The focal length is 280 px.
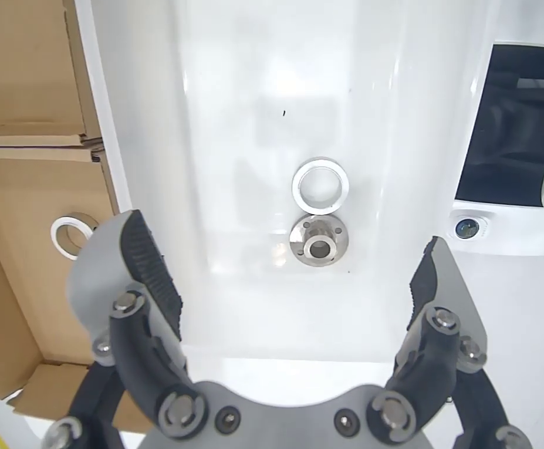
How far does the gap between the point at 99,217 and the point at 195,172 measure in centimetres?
11.5

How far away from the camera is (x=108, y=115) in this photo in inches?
5.92

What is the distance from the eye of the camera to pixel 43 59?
0.232m

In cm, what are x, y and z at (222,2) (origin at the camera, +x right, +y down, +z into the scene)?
(-3.7, -16.6, 20.5)

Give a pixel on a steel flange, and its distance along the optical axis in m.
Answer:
(318, 247), 0.261 m

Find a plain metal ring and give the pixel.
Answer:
[321,188]

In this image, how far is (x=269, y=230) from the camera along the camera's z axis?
10.83 inches

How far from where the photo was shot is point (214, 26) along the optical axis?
0.693 feet

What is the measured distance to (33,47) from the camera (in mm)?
229

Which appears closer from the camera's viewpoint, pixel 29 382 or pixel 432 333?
pixel 432 333

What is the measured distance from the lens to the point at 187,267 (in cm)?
30.1

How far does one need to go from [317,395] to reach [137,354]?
36.8 centimetres

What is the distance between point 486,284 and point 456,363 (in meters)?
1.242

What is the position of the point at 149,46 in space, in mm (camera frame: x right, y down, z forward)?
(-97, -141, 221)

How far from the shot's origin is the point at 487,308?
105.7 cm

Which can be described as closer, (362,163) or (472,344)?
(472,344)

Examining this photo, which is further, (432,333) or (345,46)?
(345,46)

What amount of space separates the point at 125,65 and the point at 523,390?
193.0cm

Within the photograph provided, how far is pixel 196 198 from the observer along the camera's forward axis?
26.8cm
